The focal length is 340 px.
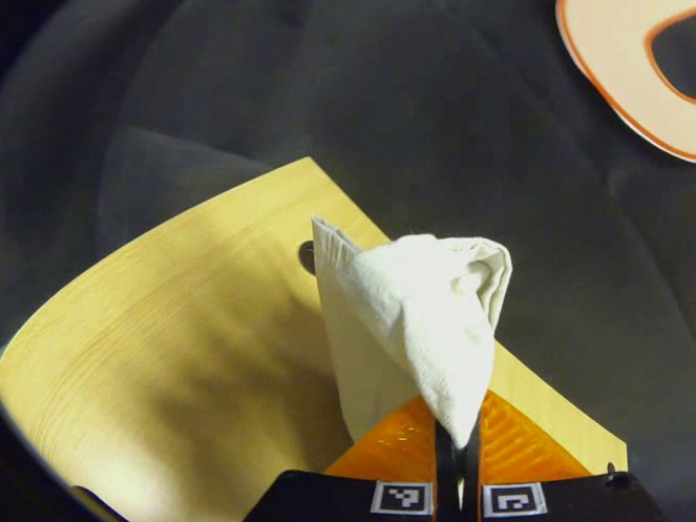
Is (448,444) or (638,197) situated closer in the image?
(448,444)

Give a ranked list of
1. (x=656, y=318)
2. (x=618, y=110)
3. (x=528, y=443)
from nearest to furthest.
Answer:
(x=528, y=443), (x=618, y=110), (x=656, y=318)

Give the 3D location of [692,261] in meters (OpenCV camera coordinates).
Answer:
(0.446, 0.005, 0.268)

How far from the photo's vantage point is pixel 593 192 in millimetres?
318

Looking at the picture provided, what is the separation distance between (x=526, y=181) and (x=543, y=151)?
0.05 metres

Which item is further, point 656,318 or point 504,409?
point 656,318

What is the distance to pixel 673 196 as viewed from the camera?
0.817 ft

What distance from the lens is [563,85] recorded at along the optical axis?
269 mm

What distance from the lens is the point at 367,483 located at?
66 millimetres

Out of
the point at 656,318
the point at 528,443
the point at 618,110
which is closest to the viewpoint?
the point at 528,443

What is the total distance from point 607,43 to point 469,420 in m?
0.41

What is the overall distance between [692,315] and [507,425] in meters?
0.51

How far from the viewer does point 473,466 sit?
7.6 centimetres

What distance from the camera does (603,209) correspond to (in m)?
0.32

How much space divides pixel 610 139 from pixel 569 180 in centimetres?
8.1

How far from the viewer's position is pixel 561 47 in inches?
9.55

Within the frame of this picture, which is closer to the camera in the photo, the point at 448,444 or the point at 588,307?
the point at 448,444

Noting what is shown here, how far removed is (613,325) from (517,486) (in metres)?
0.52

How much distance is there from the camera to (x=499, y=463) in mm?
75

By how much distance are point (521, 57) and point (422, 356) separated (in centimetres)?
37.9

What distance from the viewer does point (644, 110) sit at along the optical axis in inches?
8.66

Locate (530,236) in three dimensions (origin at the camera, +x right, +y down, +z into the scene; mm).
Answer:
(248, -38, 408)

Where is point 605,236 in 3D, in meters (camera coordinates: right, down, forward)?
(0.328, -0.035, 0.339)
